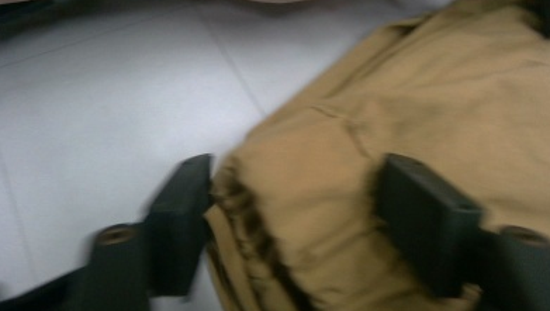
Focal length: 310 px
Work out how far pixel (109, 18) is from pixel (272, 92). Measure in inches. Approx. 3.1 in.
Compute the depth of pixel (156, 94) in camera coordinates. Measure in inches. Approx. 4.8 in.
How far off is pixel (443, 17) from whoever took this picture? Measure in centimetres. Approx. 12.4 cm.
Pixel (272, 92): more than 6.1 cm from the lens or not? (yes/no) Yes.
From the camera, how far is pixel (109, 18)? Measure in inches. Approx. 5.3 in.
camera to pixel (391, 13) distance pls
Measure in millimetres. Approx. 158 mm.
